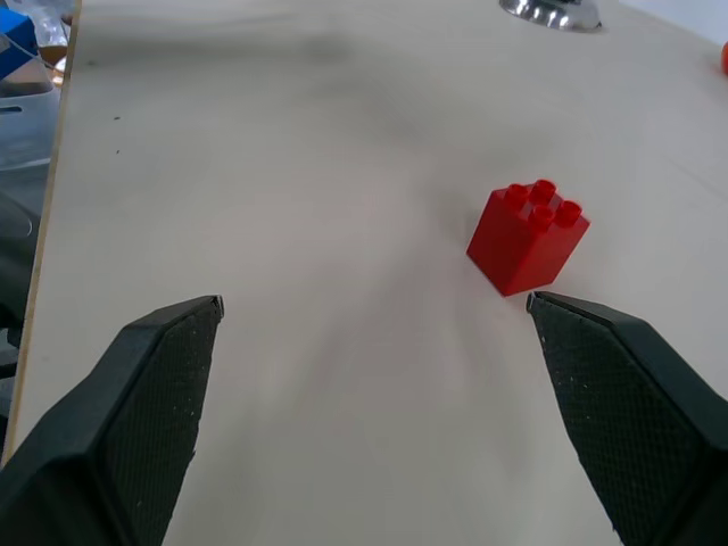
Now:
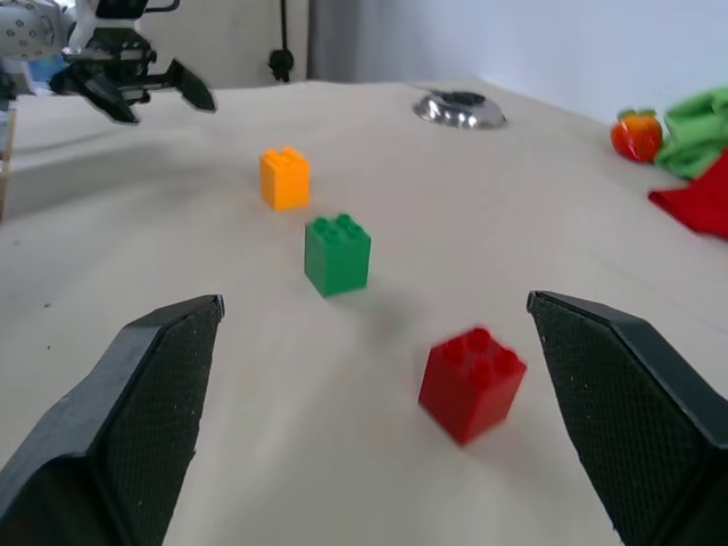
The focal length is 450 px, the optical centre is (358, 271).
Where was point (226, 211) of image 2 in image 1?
[296, 67]
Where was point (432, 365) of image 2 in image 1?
[493, 210]
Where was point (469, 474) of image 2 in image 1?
[512, 316]
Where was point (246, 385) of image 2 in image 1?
[303, 210]
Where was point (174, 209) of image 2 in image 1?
[245, 59]
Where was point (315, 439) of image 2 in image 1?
[365, 263]
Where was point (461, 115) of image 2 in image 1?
[553, 13]
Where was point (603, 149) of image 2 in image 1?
[710, 67]
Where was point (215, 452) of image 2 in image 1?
[270, 257]
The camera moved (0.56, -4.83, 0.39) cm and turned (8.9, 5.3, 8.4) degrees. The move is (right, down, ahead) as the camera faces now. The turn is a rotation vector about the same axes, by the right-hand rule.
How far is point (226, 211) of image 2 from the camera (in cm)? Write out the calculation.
Match in image 1: (296, 67)
Lens distortion: small
Without the rotation = (296, 67) rotated by (-8.9, -5.3, -8.4) degrees = (234, 157)
Shift in y = 157 − 211 = -54 px
Pixels from centre = 157 − 271 = -114 px
Depth = (focal length × move down − pixels from centre × move ahead) ÷ shift = (450 × (-4.83) − (-114) × 0.39) ÷ (-54) = (-2173.5 − (-44.46)) ÷ (-54) = -2129.04 ÷ (-54) = 39.4 cm
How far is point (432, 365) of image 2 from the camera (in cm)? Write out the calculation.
Match in image 1: (493, 210)
Lens distortion: small
Without the rotation = (493, 210) rotated by (-8.9, -5.3, -8.4) degrees = (443, 265)
Shift in y = 265 − 365 = -100 px
Pixels from centre = 265 − 271 = -6 px
Depth = (focal length × move down − pixels from centre × move ahead) ÷ shift = (450 × (-4.83) − (-6) × 0.39) ÷ (-100) = (-2173.5 − (-2.34)) ÷ (-100) = -2171.16 ÷ (-100) = 21.7 cm
